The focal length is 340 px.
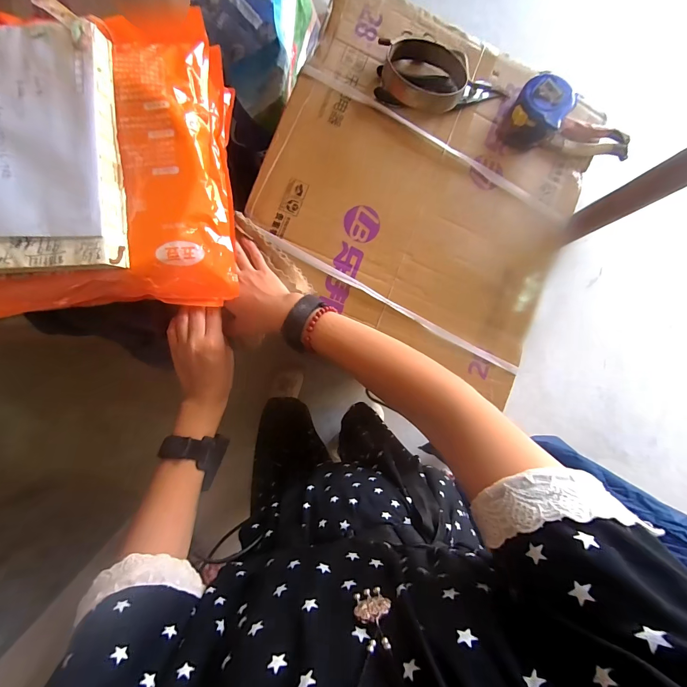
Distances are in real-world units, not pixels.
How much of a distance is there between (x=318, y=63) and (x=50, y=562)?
4.139 ft

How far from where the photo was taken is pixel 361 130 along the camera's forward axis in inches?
18.57

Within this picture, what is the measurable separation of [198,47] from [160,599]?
0.501 meters

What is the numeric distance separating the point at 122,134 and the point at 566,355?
1.651m

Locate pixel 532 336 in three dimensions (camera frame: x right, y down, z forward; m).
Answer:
(0.835, -0.032, 1.507)

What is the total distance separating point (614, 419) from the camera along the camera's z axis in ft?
5.060

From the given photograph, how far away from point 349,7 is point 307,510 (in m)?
0.673

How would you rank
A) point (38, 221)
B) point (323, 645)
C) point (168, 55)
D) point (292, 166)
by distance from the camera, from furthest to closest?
point (292, 166)
point (168, 55)
point (38, 221)
point (323, 645)

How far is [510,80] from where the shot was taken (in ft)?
1.646

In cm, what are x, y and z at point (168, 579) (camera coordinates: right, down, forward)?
(-15.1, 20.5, 29.5)

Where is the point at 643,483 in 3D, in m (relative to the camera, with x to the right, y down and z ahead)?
(1.382, 0.646, 1.570)

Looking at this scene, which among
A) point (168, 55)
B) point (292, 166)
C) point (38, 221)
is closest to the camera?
point (38, 221)

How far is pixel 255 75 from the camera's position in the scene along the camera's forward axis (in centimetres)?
56.9

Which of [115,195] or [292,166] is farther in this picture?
[292,166]

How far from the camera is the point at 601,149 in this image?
1.639 ft

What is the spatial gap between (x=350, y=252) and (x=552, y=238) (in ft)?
1.005

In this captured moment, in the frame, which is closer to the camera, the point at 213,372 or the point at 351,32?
the point at 213,372

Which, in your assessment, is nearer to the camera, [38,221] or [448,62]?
[38,221]

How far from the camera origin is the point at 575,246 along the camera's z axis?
1439 mm

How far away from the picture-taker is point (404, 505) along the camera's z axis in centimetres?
41.2

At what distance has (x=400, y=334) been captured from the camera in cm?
47.7

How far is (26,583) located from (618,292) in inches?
88.79

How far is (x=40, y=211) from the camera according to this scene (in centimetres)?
28.4
